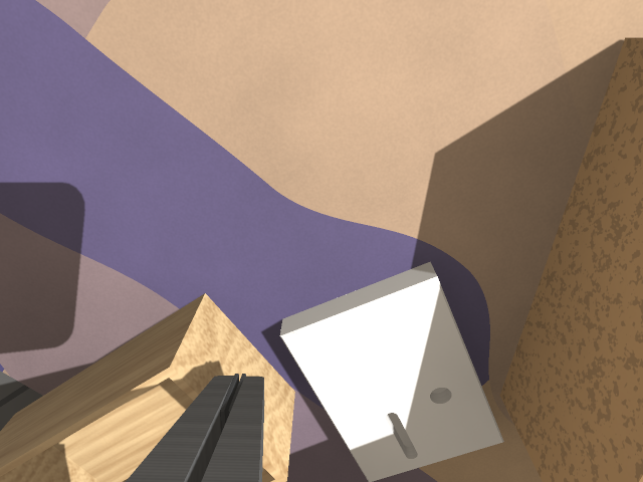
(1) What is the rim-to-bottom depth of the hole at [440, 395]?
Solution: Roughly 5mm.
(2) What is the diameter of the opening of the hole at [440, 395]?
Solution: Roughly 7mm.
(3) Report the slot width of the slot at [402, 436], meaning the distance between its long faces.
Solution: Roughly 4mm.
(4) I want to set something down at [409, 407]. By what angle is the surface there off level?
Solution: Roughly 0 deg.
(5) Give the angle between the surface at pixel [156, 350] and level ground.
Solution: Roughly 90 deg.
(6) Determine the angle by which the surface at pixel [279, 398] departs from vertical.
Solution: Roughly 0 deg.
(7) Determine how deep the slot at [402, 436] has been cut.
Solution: Roughly 5mm.
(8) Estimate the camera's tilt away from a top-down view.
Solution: Roughly 24 deg.
